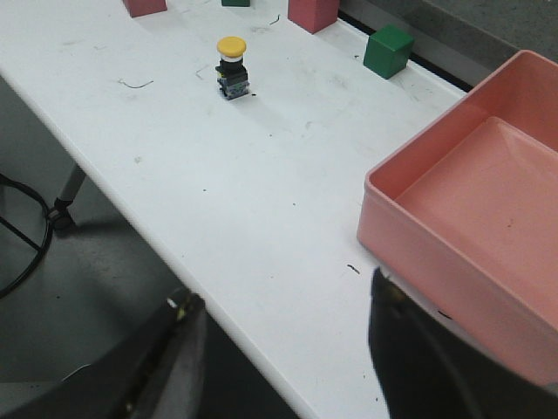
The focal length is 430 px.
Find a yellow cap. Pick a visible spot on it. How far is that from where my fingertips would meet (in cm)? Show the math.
Where the fingertips would meet: pixel (287, 317), depth ≈ 11.7 cm
Yellow cap: pixel (231, 47), depth ≈ 55.1 cm
Forward = object depth - fingertip depth = 55.1 - 11.7 = 43.4 cm
Right of the fingertips ≈ -6.0 cm
Down from the fingertips ≈ -22.6 cm
Distance = √(forward² + right² + down²) = √(43.4² + (-6.0)² + (-22.6)²) = 49.3 cm
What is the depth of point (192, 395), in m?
0.101
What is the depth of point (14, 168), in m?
1.426
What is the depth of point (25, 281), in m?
1.205
